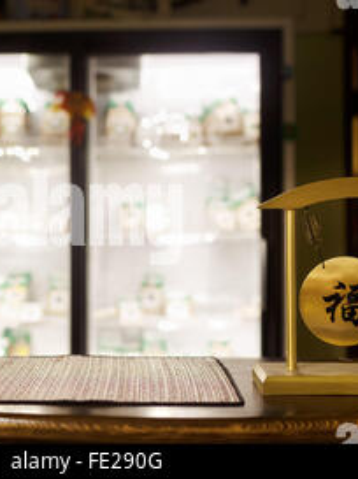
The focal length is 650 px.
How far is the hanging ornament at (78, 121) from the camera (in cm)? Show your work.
Endpoints: (58, 91), (84, 139)
Physical size ~ 24.7 cm
Apparent size = sqrt((84 - 58)**2 + (139 - 91)**2) = 55 px
Depth = focal length * physical size / apparent size = 650 * 24.7 / 55 = 291.9 cm
